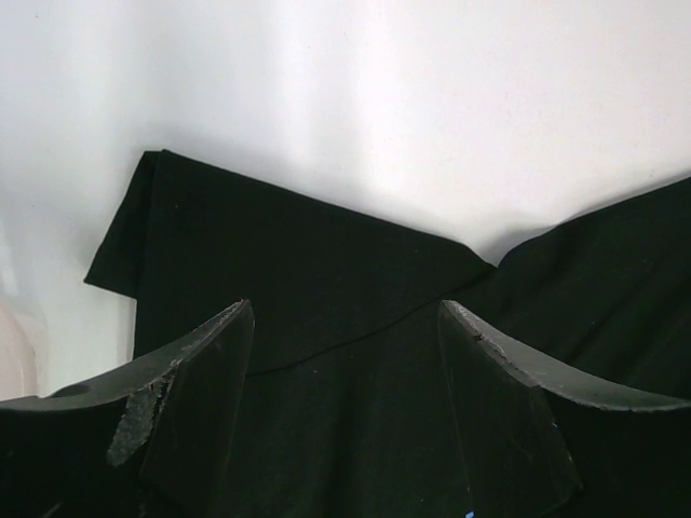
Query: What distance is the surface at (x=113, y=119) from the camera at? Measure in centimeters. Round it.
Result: It's about 22 centimeters away.
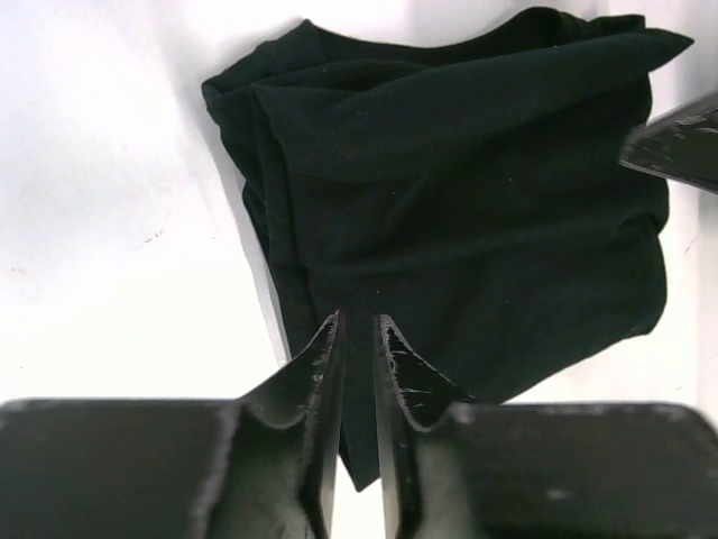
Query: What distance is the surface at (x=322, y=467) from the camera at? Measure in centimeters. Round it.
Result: It's about 8 centimeters away.
